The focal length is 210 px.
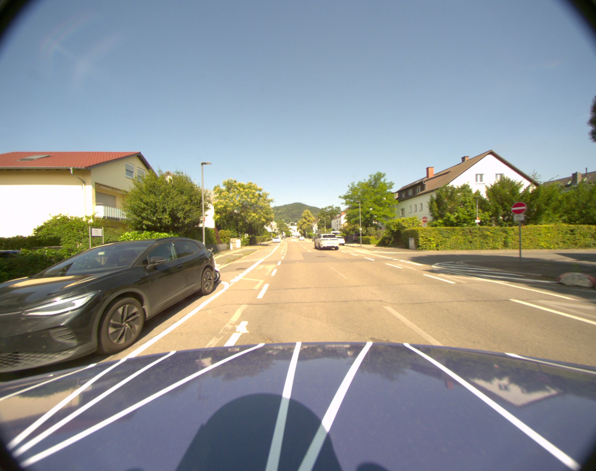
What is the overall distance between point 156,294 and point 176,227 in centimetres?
1100

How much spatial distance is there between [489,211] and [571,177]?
4207 centimetres

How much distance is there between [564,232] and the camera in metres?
17.6

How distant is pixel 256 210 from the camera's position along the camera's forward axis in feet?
101

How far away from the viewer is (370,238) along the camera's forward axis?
30.0 m

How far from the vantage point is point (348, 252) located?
21.1m

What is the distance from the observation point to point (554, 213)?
20.8 meters

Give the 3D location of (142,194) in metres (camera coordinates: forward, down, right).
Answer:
(13.51, -2.81, -10.11)

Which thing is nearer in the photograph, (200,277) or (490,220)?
(200,277)

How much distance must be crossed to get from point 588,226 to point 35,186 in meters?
45.1

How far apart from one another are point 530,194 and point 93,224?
33.5 metres

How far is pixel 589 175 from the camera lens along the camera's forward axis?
38660 mm

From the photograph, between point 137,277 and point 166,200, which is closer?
point 137,277

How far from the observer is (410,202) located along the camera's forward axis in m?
29.9

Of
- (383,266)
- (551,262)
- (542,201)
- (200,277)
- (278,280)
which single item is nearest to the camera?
(200,277)

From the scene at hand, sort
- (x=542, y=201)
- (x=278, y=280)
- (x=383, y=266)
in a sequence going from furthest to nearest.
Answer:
(x=542, y=201) → (x=383, y=266) → (x=278, y=280)

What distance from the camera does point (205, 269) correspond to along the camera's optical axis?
226 inches

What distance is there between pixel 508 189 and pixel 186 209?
27387 millimetres

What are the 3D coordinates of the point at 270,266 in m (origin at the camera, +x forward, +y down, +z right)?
(11.40, 1.57, -1.57)

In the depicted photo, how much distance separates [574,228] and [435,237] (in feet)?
38.2

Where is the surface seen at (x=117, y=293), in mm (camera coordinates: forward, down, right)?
(3029, 799, -2631)

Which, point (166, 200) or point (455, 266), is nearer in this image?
point (455, 266)

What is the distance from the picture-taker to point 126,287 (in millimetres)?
3198
